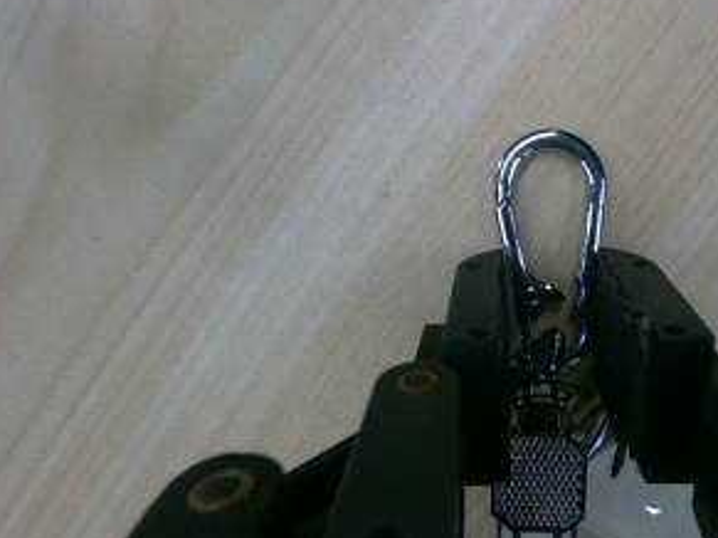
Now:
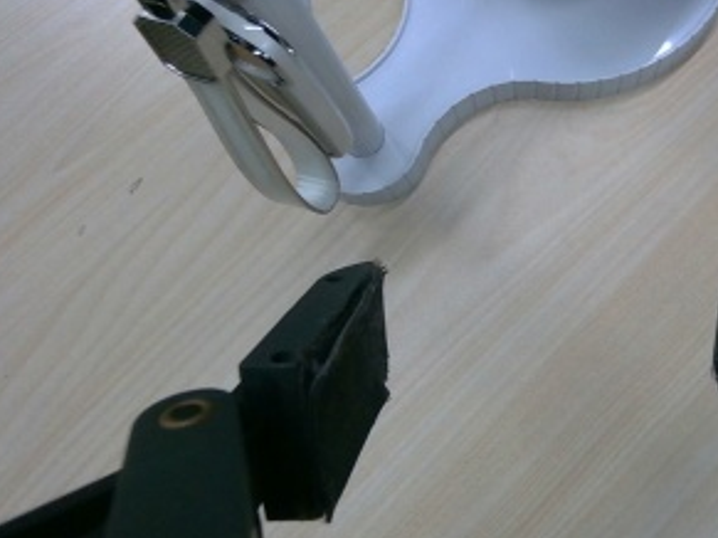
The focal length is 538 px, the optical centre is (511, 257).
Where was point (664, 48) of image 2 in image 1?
out of view
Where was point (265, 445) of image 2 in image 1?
on the gripper
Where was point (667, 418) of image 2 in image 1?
hidden
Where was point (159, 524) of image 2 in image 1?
on the gripper
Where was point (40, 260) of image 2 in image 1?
out of view
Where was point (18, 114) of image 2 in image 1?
out of view
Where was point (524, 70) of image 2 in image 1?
out of view
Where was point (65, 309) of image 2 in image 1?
out of view
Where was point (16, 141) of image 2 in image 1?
out of view
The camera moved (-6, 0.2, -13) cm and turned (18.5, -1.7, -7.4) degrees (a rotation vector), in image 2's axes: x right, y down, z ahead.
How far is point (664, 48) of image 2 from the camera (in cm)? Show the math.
In image 1: out of view, so can't triangulate
Depth ~ 24.9 cm
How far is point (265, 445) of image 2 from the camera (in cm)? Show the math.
In image 1: it moves with the camera, so can't triangulate
Depth ~ 6.9 cm
